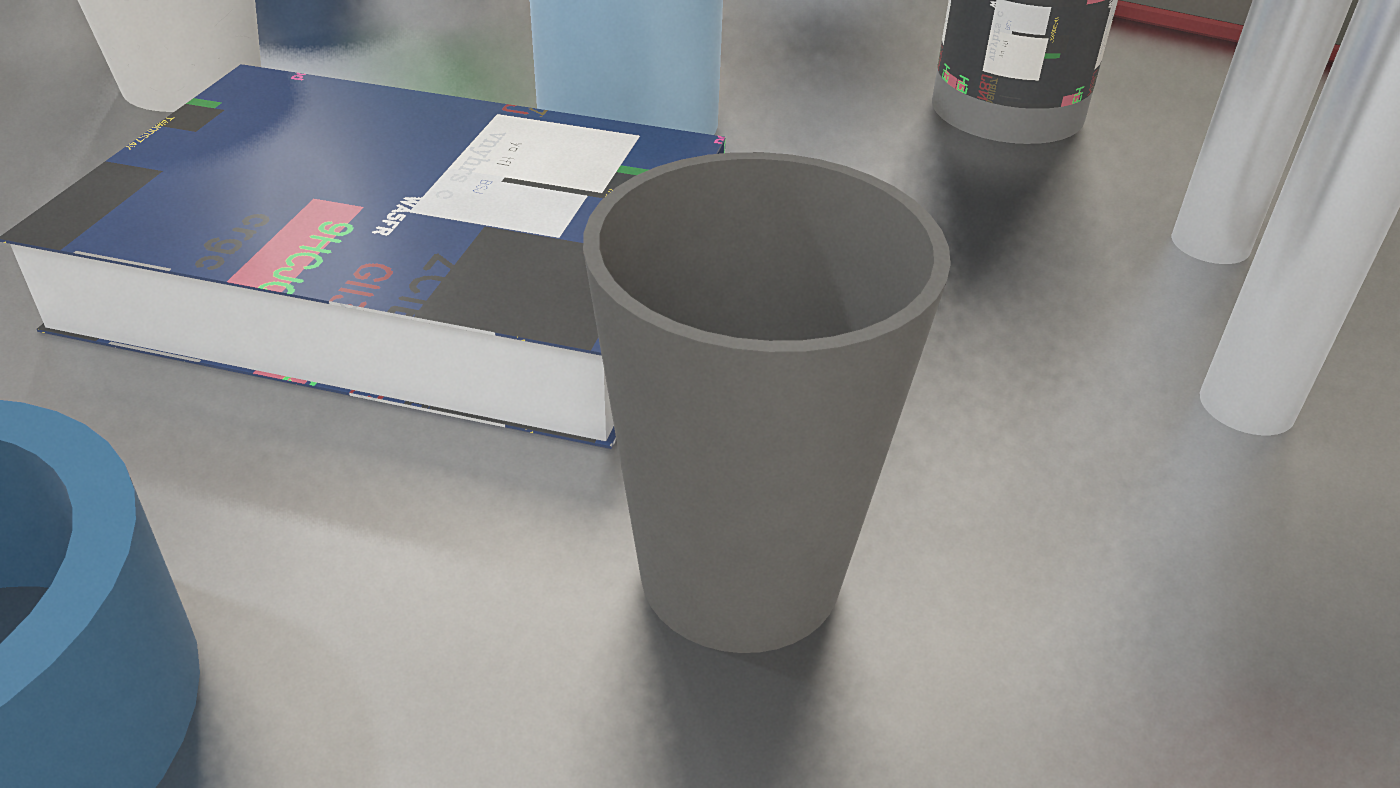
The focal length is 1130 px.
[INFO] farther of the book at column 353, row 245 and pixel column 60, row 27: pixel column 60, row 27
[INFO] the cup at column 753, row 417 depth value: 8 in
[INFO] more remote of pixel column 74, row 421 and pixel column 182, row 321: pixel column 182, row 321
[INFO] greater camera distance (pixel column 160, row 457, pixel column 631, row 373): pixel column 160, row 457
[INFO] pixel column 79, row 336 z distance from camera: 13 in
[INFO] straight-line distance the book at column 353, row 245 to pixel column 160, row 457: 3 in
